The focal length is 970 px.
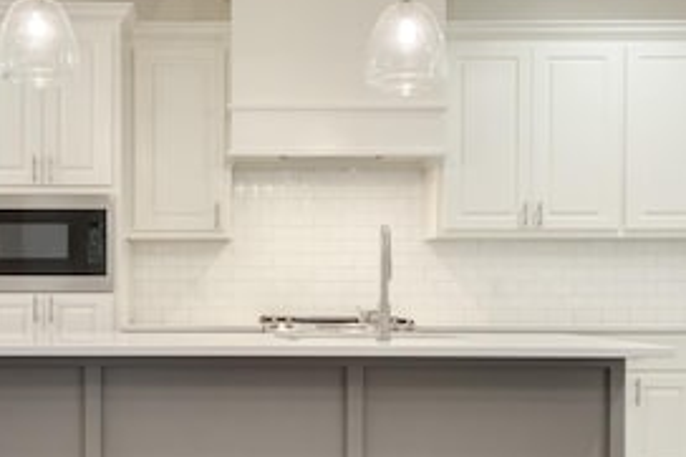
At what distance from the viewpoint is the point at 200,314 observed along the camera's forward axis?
5.20 metres

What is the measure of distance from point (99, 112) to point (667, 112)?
2.91 m

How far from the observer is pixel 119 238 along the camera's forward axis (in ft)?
15.4

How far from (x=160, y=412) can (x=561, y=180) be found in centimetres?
287

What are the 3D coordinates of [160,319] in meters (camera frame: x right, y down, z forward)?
(-1.00, 0.49, 5.17)

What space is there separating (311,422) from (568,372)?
85cm

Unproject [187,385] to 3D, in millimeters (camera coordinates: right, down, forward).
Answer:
(-506, 510, 3098)

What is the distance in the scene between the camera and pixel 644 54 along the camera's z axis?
530cm

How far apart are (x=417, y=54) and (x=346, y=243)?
2.13 m

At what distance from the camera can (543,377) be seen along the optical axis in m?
3.25

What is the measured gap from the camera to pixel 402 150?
4908mm

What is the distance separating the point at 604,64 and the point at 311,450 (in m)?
3.01

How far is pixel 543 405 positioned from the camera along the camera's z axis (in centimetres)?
325

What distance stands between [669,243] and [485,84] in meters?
1.37

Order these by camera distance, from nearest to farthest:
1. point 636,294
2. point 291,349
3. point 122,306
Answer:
point 291,349 < point 122,306 < point 636,294

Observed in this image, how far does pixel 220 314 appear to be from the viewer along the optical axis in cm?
521

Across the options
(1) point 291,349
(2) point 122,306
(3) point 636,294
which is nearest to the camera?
(1) point 291,349

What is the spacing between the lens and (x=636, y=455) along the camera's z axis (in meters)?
4.97

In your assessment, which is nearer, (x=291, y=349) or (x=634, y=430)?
(x=291, y=349)

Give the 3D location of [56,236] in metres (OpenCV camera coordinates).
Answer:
(-1.40, 0.04, 4.61)

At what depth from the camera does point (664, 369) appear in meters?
5.01

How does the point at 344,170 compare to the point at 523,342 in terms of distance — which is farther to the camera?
the point at 344,170

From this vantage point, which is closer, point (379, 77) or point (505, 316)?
point (379, 77)
